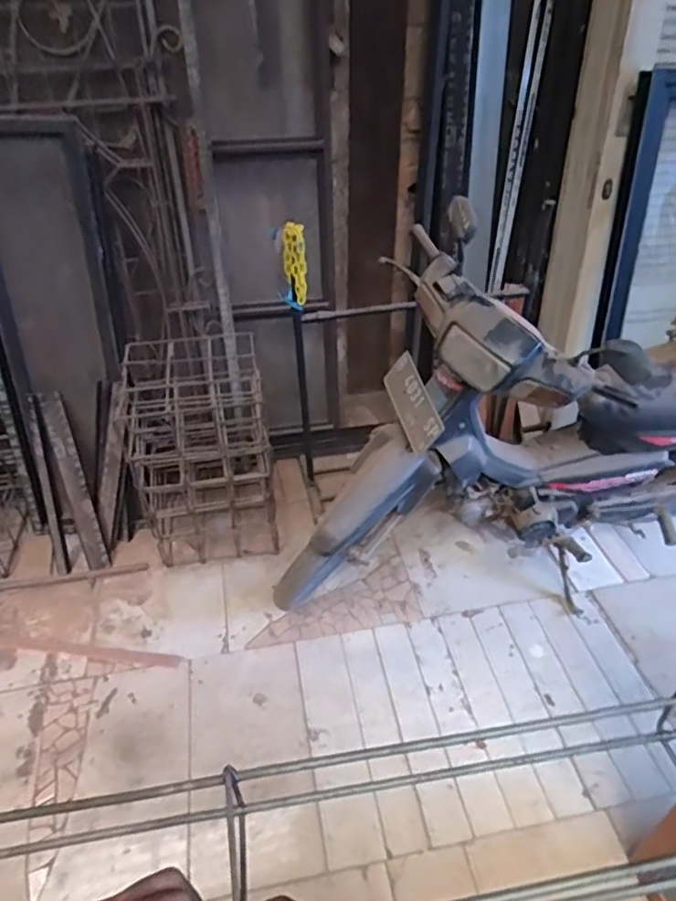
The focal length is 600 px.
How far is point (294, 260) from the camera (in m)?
1.70
